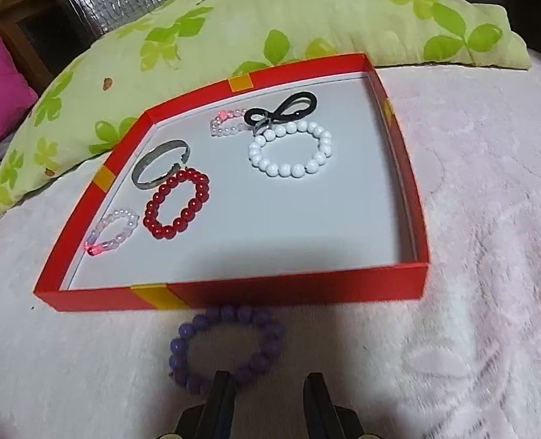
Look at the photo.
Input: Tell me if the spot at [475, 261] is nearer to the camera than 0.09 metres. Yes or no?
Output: no
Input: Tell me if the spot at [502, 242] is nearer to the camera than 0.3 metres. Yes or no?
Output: yes
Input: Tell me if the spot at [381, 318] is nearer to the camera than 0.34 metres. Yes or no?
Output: yes
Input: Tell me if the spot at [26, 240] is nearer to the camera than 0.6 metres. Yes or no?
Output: yes
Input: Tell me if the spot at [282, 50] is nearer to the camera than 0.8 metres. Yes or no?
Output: yes
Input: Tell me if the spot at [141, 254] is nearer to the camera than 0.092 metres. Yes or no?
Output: no
